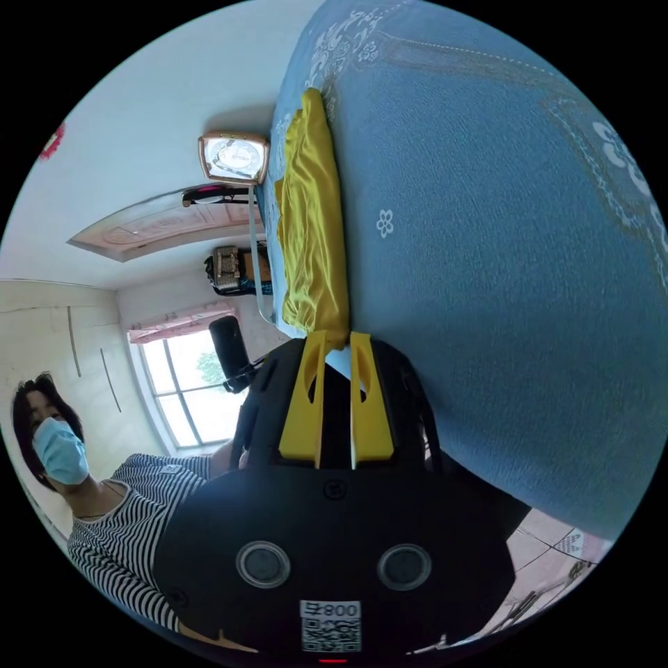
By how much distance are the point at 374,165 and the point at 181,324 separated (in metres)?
4.505

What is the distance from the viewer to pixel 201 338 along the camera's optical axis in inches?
141.71

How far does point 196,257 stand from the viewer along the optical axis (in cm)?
263.0

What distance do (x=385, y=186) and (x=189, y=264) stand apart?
405.9 cm

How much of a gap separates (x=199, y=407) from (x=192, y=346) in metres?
1.360

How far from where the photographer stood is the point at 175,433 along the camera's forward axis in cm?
360.9

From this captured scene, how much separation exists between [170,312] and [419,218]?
4583mm

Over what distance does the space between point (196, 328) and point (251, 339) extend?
1.203m

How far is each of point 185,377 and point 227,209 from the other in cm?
366.6

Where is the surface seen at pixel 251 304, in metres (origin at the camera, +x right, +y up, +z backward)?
(-1.801, 0.745, -3.832)

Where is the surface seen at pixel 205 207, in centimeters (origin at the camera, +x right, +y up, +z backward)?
(-141.9, 142.2, -152.6)

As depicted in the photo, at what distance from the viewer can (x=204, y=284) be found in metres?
3.285

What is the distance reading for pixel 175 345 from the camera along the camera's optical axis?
11.069ft

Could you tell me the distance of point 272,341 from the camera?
164.23 inches

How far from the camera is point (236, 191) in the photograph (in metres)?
1.267

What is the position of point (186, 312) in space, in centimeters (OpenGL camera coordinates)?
(-304.4, 54.8, -323.9)

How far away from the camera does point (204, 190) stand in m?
1.156

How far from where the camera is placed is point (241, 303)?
3.734m
